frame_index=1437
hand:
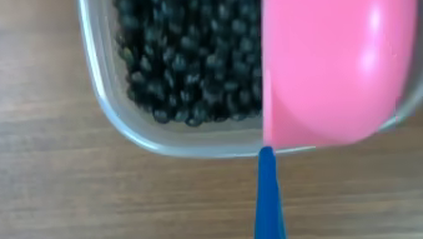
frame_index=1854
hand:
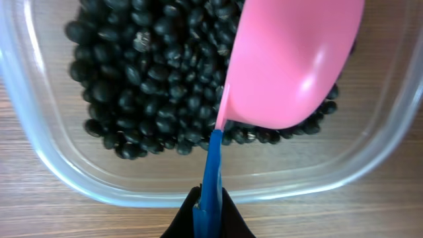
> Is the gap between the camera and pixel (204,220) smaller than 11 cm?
yes
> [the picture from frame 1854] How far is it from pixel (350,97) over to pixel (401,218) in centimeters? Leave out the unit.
17.9
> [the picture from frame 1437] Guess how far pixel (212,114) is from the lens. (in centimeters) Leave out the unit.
21.0
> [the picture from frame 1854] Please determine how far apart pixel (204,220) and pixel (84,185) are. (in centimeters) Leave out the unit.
15.7
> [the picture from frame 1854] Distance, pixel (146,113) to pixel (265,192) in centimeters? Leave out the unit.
14.7
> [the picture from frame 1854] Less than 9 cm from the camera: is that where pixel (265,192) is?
no
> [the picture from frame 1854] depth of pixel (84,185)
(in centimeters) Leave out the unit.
18.0
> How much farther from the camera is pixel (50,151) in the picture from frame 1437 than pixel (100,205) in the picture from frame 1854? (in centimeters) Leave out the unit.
8.1
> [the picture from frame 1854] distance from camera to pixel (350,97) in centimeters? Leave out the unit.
17.1
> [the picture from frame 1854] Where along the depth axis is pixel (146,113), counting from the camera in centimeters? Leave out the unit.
11.0
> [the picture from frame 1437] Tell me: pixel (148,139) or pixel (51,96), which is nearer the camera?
pixel (148,139)
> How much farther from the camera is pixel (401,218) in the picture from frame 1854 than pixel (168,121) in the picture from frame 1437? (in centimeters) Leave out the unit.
3.4
